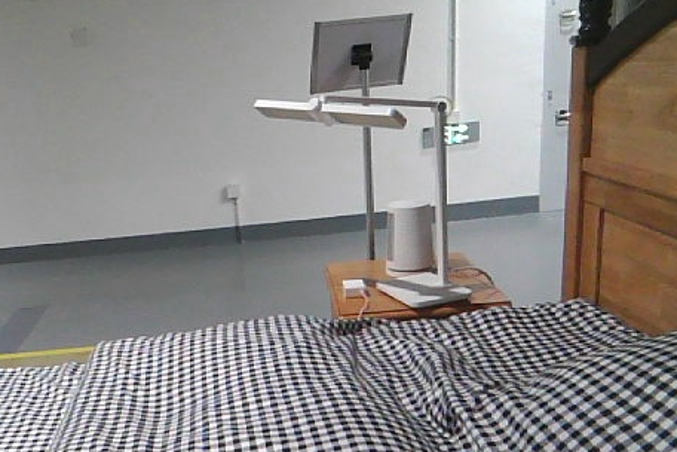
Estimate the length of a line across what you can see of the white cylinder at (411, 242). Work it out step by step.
True span: about 17.8 cm
Endpoints: (411, 202), (411, 271)
Span in the image = 271 - 202 = 69 px
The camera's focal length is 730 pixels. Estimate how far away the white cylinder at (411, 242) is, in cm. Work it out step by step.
Distance = focal length * true span / span in the image = 730 * 17.8 / 69 = 188.3 cm
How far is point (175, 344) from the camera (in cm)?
139.9
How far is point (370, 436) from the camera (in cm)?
95.2
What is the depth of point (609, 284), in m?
1.426
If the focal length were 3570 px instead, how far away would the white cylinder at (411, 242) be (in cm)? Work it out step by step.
Distance = focal length * true span / span in the image = 3570 * 17.8 / 69 = 921.0 cm
